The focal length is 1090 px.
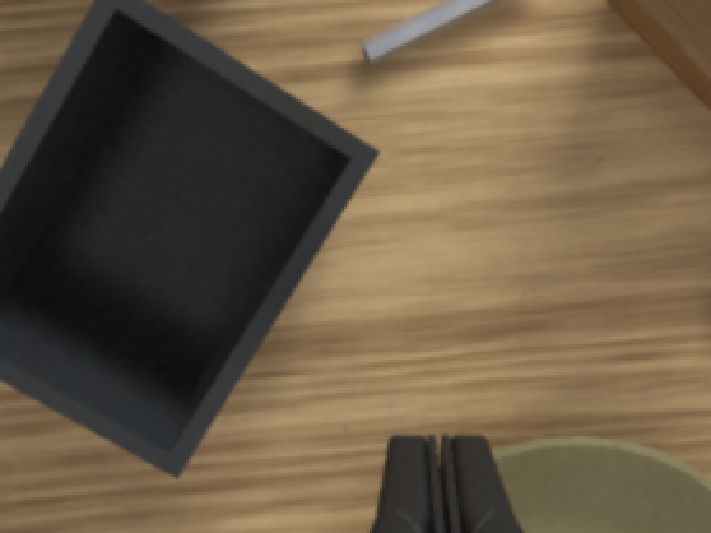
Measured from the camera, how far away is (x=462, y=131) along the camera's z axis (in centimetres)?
37.8

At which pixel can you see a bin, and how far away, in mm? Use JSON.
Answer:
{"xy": [143, 233], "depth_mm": 375}

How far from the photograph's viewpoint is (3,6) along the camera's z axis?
36.6cm

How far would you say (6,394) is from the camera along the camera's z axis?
0.383 metres

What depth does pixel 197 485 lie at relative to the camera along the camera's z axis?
39.1 centimetres
